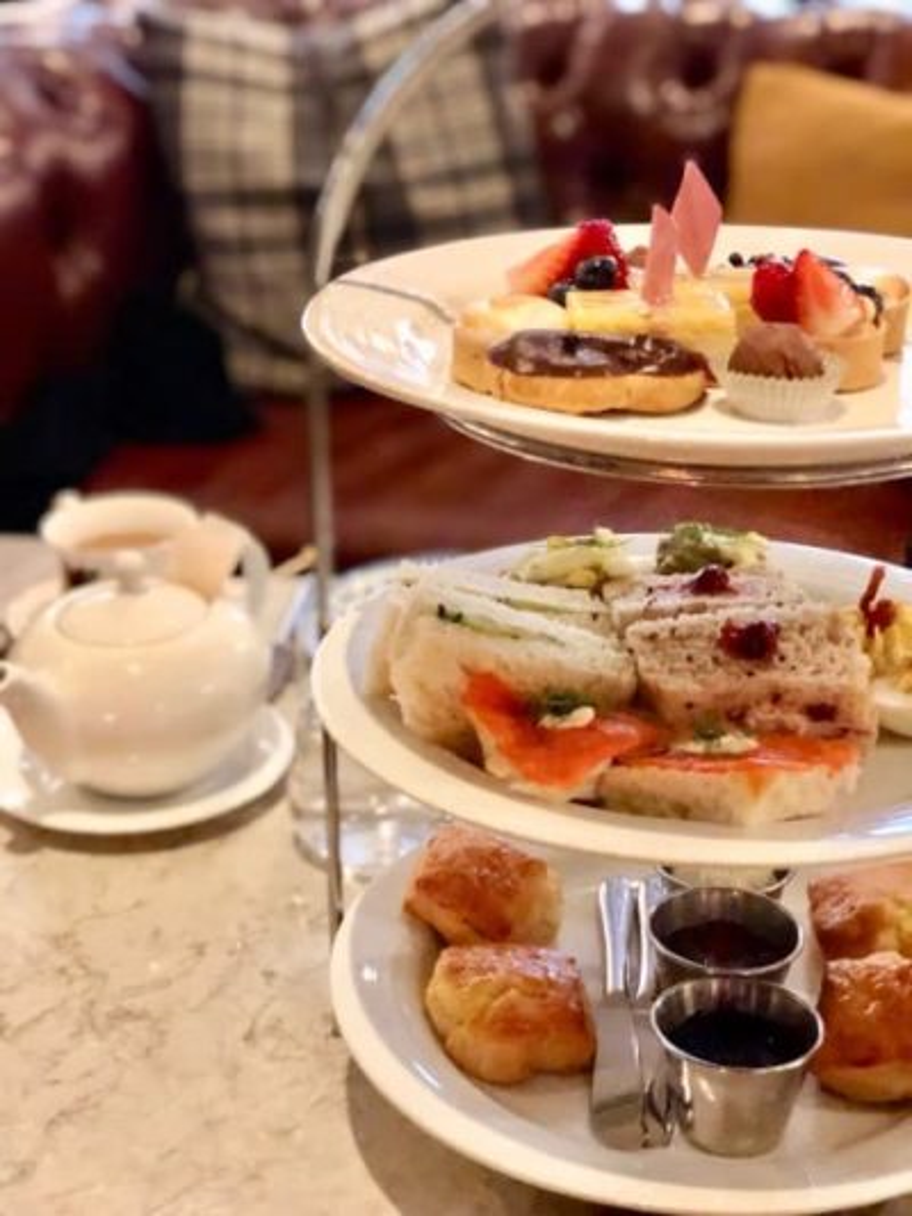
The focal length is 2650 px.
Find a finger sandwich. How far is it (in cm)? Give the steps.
Pixel: (498, 649)
Opposite edges: (381, 660), (621, 644)
Size in pixels = √((621 − 381)² + (660 − 644)²) = 241 px
True size ≈ 7.5 cm
Distance = focal length × true size ÷ size in pixels = 2650 × 7.5 ÷ 241 = 82.5 cm
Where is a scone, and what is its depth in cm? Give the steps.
Pixel: (509, 1011)
Opposite edges: (429, 984), (593, 1039)
Size in pixels = √((593 − 429)² + (1039 − 984)²) = 173 px
True size ≈ 5.5 cm
Distance = focal length × true size ÷ size in pixels = 2650 × 5.5 ÷ 173 = 84.2 cm
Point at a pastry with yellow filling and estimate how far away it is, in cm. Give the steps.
Pixel: (660, 320)
Opposite edges: (566, 306), (735, 327)
Size in pixels = √((735 − 566)² + (327 − 306)²) = 170 px
True size ≈ 5.3 cm
Distance = focal length × true size ÷ size in pixels = 2650 × 5.3 ÷ 170 = 82.6 cm
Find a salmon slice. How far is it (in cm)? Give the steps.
Pixel: (760, 758)
Opposite edges: (621, 763), (860, 754)
Size in pixels = √((860 − 621)² + (763 − 754)²) = 239 px
True size ≈ 7.2 cm
Distance = focal length × true size ÷ size in pixels = 2650 × 7.2 ÷ 239 = 79.8 cm
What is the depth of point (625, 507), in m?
0.892
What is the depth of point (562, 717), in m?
0.812
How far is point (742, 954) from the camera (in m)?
0.872
